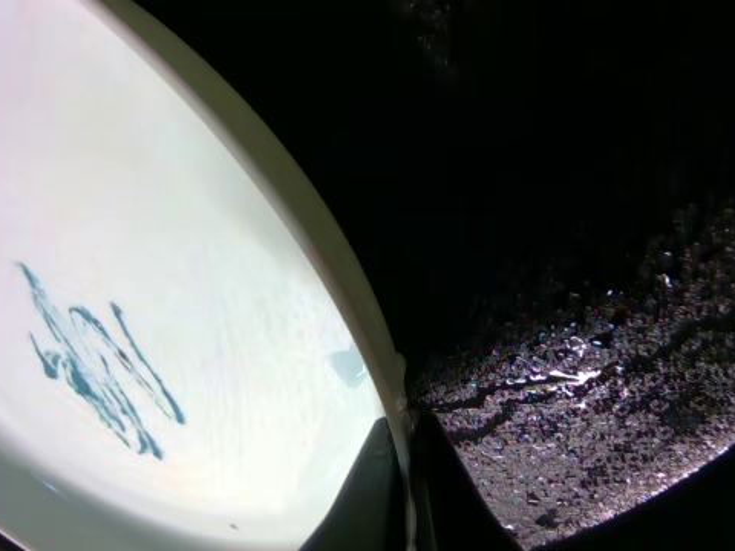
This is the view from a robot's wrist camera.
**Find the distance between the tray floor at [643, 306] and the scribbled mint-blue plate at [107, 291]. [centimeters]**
11.0 cm

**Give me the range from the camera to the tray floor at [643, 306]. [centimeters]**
8.3 cm

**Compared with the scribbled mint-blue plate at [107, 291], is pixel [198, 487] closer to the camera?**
no

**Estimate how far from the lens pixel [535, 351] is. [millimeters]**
94 mm

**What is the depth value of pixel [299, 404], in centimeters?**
10.8 cm

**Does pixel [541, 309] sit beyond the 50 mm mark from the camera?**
yes

